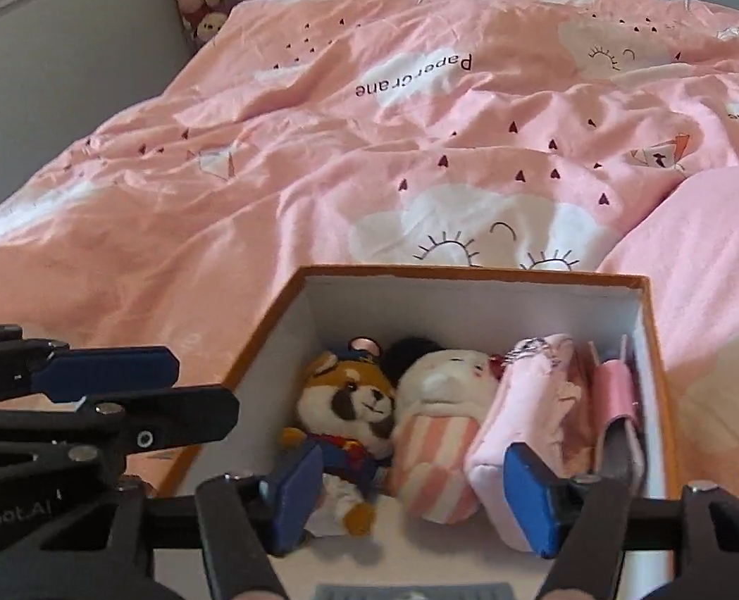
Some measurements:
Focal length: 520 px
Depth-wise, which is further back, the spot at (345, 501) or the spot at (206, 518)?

the spot at (345, 501)

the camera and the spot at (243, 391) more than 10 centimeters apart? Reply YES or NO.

YES

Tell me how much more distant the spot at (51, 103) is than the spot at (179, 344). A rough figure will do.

approx. 103 centimeters

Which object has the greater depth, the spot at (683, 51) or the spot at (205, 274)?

the spot at (683, 51)

